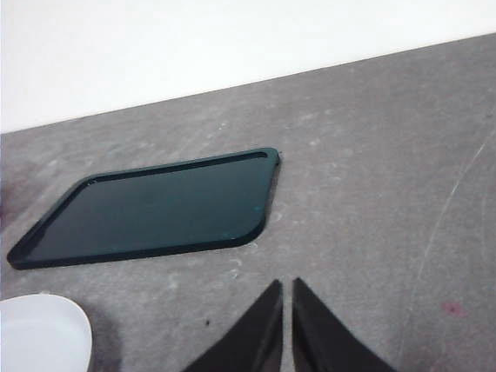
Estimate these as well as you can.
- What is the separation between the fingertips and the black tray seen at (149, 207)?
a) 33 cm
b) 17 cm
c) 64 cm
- a
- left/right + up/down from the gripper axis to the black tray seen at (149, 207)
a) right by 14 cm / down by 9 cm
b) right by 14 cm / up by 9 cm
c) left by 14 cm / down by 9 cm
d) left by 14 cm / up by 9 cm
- c
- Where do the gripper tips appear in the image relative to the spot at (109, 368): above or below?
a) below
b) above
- b
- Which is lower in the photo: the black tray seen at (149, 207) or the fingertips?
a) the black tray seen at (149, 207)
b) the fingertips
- b
